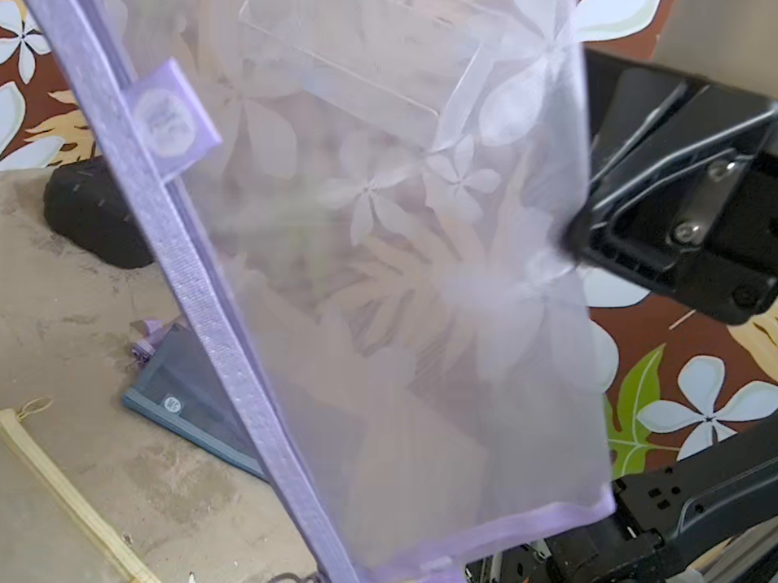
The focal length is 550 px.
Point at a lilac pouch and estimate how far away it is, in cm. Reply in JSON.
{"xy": [301, 12], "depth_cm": 12.9}
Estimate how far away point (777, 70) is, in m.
0.173
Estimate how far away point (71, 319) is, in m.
0.551
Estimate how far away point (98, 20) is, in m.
0.126
